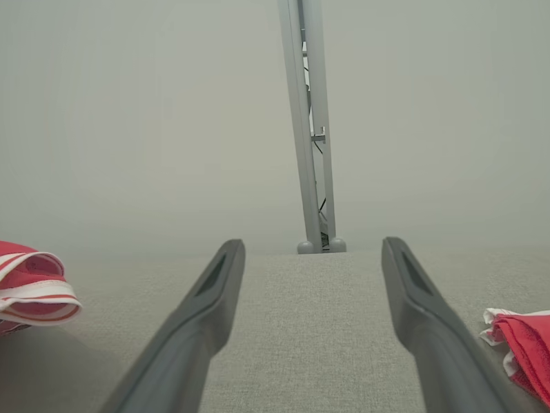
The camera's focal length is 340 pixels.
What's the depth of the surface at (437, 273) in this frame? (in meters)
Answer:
0.413m.
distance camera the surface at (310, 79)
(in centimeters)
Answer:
67.9cm.
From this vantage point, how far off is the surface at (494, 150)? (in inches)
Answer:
26.0in.
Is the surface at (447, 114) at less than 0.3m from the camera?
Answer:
Nope.
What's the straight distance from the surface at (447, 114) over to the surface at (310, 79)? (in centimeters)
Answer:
28.1cm.
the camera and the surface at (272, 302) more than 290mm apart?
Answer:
Yep.
